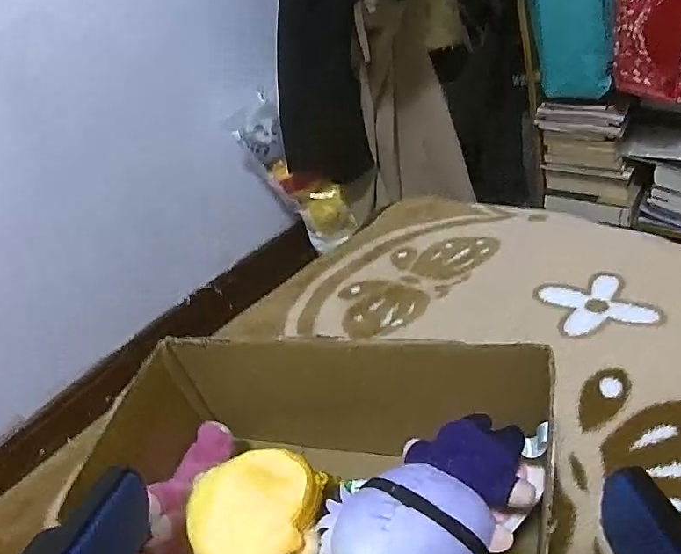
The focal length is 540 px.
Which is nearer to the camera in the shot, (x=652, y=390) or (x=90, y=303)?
(x=652, y=390)

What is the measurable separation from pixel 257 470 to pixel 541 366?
15.7 centimetres

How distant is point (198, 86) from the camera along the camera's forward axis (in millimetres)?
1171

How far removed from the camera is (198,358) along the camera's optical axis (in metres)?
0.340

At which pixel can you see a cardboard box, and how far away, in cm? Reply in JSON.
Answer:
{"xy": [360, 372], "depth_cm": 30.4}

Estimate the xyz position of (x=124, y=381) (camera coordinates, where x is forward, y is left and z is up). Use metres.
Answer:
(1.223, 0.526, -0.244)

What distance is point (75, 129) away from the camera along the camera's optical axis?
101.4 cm

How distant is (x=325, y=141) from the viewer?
1.149 metres

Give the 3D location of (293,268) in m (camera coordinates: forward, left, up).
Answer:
(1.482, 0.130, 0.023)

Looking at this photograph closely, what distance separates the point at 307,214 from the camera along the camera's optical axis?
4.286ft

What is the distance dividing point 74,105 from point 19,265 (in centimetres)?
34.8

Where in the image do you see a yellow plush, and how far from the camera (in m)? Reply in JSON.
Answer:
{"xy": [250, 513], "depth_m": 0.242}

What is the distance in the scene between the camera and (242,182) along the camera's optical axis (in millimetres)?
1329

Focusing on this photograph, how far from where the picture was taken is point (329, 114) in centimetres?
111.5

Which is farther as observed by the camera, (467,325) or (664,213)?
(664,213)

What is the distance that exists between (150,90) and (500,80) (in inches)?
30.96

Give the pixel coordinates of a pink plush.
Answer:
(179, 479)

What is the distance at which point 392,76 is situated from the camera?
1108 mm

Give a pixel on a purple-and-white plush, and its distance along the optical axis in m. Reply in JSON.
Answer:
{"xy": [422, 539], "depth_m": 0.190}

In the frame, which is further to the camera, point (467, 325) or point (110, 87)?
point (110, 87)

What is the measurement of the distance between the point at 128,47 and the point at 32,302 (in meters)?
0.584
